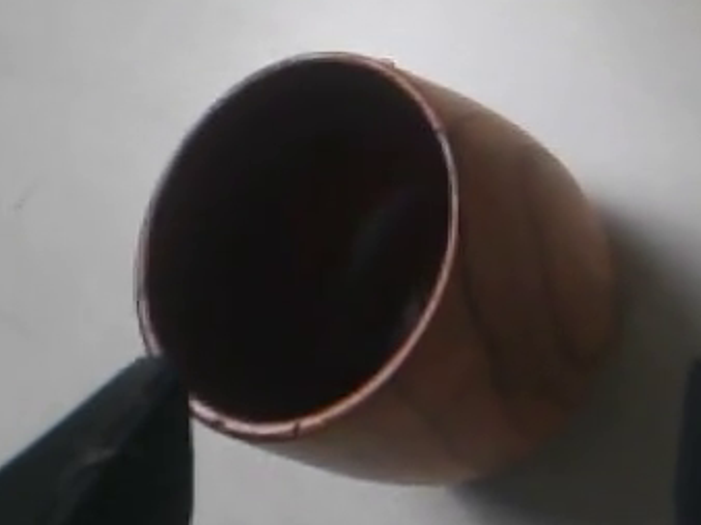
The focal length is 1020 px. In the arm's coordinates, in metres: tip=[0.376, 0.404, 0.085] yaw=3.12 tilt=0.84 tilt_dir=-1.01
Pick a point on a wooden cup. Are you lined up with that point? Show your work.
Wooden cup: pixel (376, 272)
Spot straight below the gripper: (699, 459)
Gap right in the image ≈ -0.068 m
Gap up in the image ≈ 0.041 m
Image right, in the arm's axes = (cos(yaw), sin(yaw)) = (cos(3.12), sin(3.12)) = (-1.000, 0.022)
Image up, in the arm's axes = (-sin(yaw), cos(yaw)) = (-0.022, -1.000)
Move = gap right × image right + gap up × image up = -0.068 × (-1.000, 0.022) + 0.041 × (-0.022, -1.000) = (0.067, -0.042) m
Goal = tip + move = (0.376, 0.404) + (0.067, -0.042) = (0.443, 0.362) m
Distance to move = √(0.067² + (-0.042)²) = 0.079 m
Lined up (within 0.02 m)? 0.079 ≥ 0.02, so no
